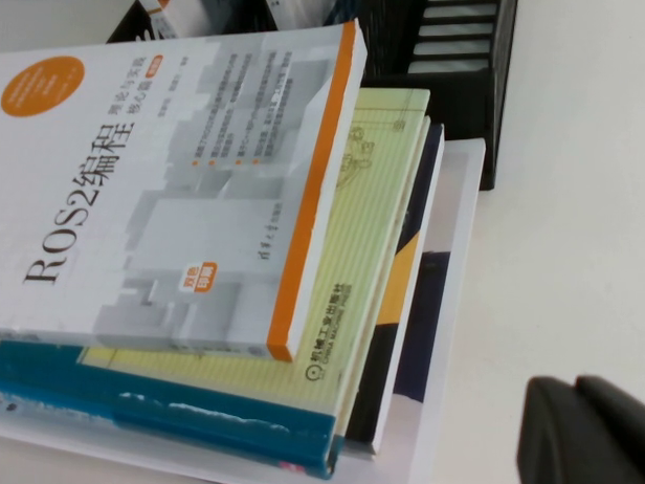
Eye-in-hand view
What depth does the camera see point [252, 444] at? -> 236 millimetres.
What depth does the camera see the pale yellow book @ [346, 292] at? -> 265 millimetres.
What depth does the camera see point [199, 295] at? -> 250 millimetres.
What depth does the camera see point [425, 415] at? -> 288 millimetres.
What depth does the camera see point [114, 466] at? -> 352 millimetres.
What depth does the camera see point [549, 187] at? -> 415 millimetres.
